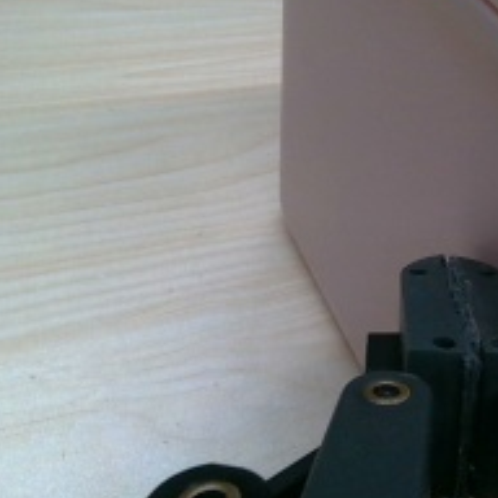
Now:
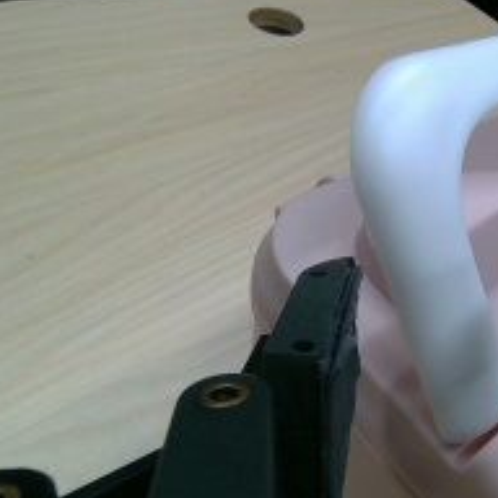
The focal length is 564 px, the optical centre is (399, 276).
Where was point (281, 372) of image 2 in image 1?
on the gripper
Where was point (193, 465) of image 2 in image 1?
on the gripper
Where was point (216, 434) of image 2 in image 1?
on the gripper
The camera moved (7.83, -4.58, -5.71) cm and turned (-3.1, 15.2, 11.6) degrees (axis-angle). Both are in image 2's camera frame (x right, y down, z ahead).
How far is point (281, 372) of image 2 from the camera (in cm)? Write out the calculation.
In image 1: it moves with the camera, so can't triangulate
Depth by eye: about 7.3 cm
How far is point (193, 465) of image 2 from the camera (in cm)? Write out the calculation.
In image 1: it moves with the camera, so can't triangulate
Depth by eye: about 5.8 cm
